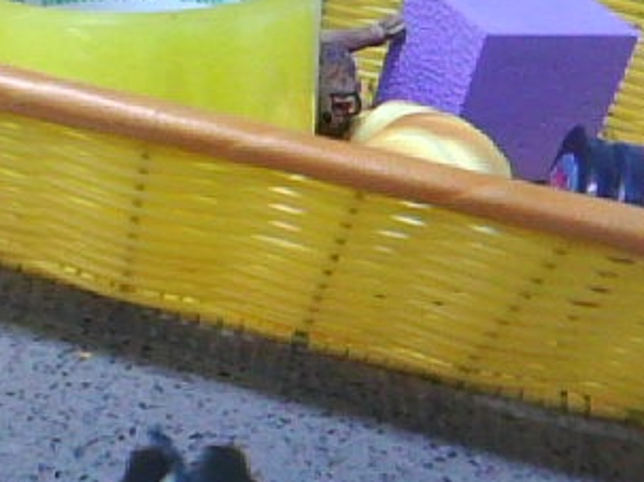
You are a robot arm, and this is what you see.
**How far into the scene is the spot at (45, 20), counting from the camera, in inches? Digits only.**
9.9

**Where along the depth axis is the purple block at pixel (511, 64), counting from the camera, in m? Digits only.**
0.355

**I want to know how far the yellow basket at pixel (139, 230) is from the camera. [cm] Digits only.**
23.5

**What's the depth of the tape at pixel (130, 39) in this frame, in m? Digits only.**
0.247

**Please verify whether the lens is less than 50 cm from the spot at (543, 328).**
Yes.

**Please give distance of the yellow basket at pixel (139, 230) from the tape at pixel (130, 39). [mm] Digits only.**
48

